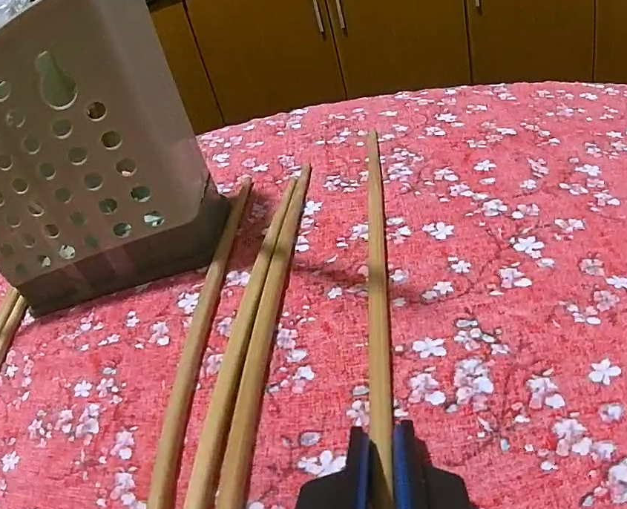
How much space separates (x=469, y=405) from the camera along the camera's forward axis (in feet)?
0.408

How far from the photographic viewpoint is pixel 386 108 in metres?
0.296

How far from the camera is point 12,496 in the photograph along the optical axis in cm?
14.0

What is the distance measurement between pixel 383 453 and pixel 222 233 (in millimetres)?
140

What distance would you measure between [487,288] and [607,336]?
0.155ft

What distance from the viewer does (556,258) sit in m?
0.160

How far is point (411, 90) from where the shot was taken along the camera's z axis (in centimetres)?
128.0

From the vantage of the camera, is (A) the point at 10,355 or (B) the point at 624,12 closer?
(A) the point at 10,355

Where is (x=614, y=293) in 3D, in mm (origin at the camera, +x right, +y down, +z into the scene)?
(109, 11, 139)

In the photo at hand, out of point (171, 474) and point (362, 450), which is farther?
point (171, 474)

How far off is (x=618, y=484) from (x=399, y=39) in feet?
4.240

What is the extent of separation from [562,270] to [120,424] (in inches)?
7.00

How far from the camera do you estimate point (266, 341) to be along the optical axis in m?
0.161

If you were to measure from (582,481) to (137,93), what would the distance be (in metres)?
0.200

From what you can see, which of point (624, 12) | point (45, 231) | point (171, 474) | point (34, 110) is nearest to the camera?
point (171, 474)

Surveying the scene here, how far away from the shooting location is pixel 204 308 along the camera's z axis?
0.183 meters

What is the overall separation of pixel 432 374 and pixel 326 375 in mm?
35

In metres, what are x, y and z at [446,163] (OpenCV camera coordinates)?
(0.068, -0.049, 0.229)

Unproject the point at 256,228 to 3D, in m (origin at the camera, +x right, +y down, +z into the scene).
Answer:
(-0.028, -0.013, 0.224)

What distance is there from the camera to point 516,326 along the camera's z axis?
14.1 cm

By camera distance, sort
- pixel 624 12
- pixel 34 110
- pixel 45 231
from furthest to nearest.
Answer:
1. pixel 624 12
2. pixel 45 231
3. pixel 34 110

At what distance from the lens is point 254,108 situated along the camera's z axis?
132.7 centimetres

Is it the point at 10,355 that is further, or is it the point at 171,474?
the point at 10,355
